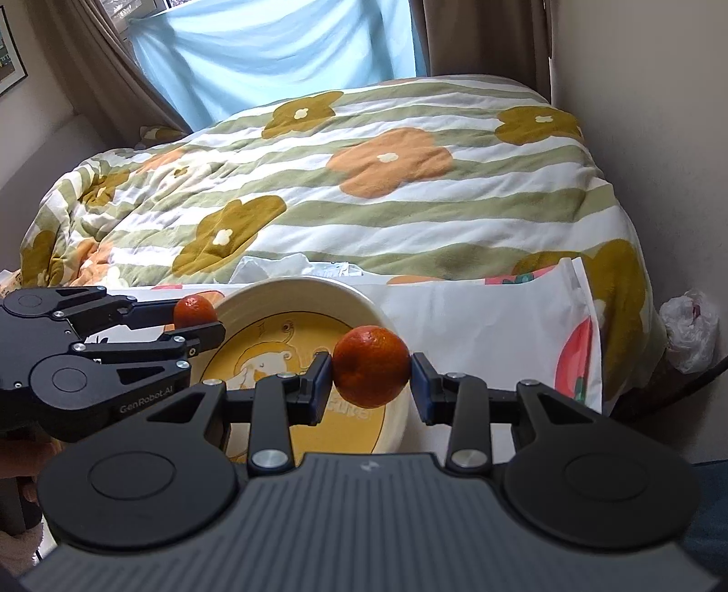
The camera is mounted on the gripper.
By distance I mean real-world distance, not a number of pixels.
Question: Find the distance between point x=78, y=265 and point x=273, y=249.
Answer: 82.2cm

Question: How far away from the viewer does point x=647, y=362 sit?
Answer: 44.2cm

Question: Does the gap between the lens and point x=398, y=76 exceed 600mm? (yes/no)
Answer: yes

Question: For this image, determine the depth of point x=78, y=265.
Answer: 82.9cm

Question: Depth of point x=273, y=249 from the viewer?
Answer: 62.4cm

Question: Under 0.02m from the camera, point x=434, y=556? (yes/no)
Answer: no

